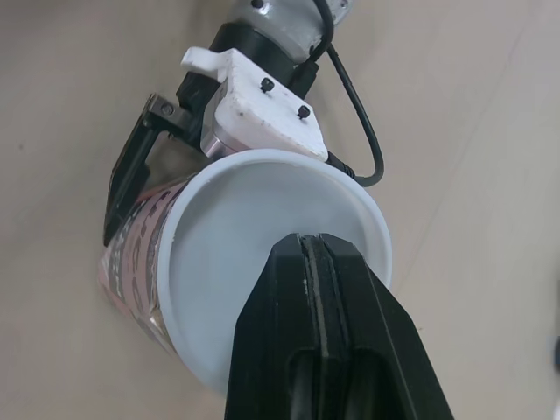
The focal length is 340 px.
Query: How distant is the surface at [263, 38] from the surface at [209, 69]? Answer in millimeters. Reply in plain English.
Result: About 34 millimetres apart.
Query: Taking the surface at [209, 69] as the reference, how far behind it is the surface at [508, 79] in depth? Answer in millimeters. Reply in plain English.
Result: Around 194 millimetres deeper.
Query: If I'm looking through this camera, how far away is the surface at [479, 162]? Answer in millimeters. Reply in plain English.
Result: The depth is 342 millimetres.
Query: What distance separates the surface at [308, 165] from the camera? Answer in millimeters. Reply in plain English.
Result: The surface at [308, 165] sits about 100 millimetres away.
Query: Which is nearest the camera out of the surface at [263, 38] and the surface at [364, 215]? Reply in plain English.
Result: That would be the surface at [364, 215].
